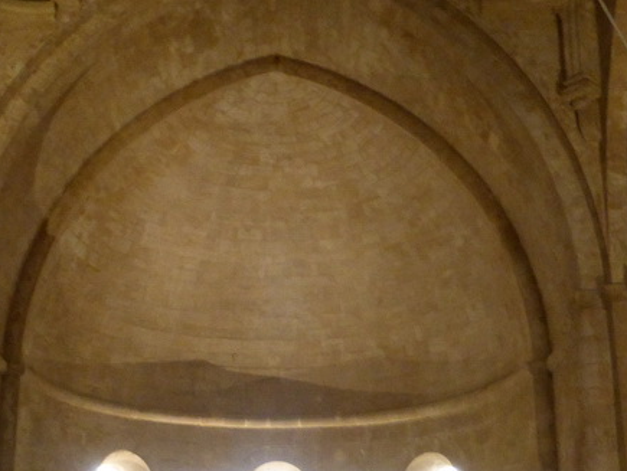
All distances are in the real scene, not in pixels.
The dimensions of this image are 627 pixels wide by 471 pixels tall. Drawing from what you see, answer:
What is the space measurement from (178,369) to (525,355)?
20.0ft

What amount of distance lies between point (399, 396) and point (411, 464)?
1161 millimetres

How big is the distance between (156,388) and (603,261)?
8112mm

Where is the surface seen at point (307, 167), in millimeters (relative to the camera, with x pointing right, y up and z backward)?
(-110, 1134, -18420)

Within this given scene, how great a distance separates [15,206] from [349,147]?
5.75 meters

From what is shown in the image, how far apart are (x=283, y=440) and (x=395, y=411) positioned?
80.4 inches

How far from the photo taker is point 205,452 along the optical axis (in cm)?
1810

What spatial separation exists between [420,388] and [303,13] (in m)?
6.41

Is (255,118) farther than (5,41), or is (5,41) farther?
(255,118)

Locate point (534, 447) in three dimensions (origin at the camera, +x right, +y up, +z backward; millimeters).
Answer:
(3123, -3013, -15102)

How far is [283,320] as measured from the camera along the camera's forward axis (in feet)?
61.7

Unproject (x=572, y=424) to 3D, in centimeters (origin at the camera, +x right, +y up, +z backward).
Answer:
(337, -247, -1392)

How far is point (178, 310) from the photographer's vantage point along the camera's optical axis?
60.1 ft

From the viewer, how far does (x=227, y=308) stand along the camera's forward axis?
734 inches

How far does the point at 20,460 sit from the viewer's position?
15.3 m

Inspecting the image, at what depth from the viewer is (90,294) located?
1731 centimetres

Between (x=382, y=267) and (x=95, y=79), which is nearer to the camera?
(x=95, y=79)

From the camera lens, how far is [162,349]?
1817cm

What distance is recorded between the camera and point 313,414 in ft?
60.8

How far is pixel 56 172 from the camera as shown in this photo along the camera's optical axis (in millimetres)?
15904

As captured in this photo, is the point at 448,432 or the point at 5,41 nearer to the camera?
the point at 5,41
